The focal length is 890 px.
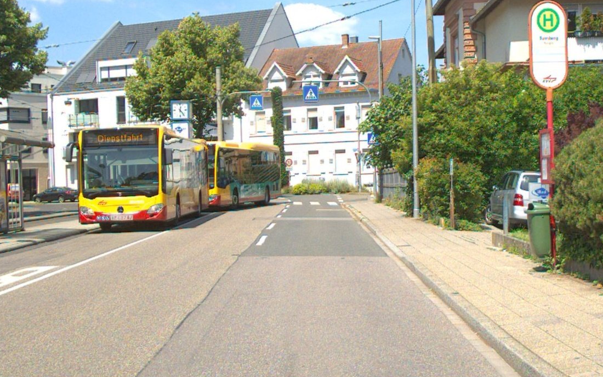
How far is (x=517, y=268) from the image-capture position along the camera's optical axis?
12.8 meters

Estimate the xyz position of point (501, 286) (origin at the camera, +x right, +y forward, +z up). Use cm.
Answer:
(249, 1093, -117)

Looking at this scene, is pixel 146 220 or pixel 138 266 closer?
pixel 138 266

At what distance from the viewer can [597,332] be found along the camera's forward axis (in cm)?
767

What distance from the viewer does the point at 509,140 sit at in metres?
27.0

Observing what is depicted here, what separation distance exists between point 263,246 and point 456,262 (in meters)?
6.40

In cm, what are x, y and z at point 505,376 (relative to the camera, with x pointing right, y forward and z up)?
(159, 687, -140)

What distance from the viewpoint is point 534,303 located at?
9.51m

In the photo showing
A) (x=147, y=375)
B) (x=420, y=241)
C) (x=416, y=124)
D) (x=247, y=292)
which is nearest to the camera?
(x=147, y=375)

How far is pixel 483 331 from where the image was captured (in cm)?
875

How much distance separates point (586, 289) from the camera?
1010cm

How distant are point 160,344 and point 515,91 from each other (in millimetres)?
21269

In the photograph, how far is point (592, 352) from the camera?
6901 mm

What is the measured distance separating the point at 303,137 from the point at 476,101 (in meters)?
52.0

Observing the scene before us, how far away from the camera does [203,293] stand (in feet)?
38.6

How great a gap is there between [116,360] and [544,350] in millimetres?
3585

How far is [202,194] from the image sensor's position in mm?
35042

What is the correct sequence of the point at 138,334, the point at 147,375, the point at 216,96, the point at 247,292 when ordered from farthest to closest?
the point at 216,96 > the point at 247,292 > the point at 138,334 > the point at 147,375

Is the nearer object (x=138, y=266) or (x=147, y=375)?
(x=147, y=375)

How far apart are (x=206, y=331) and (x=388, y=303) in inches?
111

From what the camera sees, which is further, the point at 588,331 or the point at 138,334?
the point at 138,334

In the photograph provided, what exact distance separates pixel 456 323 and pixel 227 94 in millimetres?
48678

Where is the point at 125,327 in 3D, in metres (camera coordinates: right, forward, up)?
(-1.81, 9.18, -1.36)
